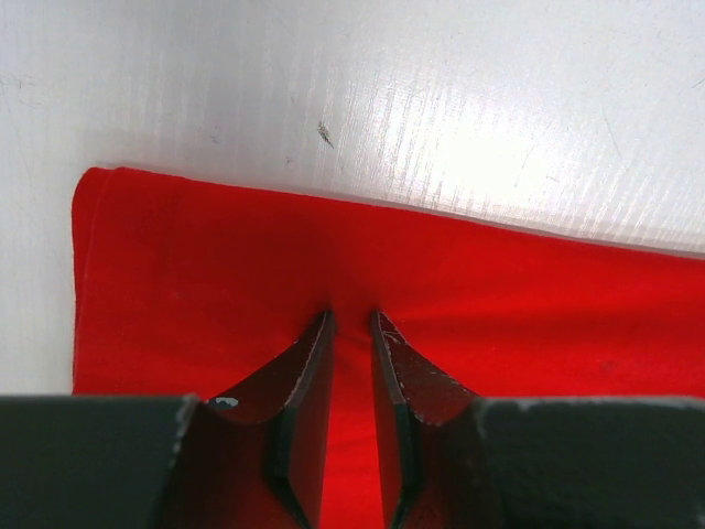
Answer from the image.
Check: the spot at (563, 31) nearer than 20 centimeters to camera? Yes.
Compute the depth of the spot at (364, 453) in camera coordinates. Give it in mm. 171 millimeters.
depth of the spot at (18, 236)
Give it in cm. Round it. 13 centimeters.
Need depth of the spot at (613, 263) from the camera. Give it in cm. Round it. 15 centimeters.
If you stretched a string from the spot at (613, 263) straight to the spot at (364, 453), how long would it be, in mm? 116 millimeters.
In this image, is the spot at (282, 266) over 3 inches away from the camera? Yes.
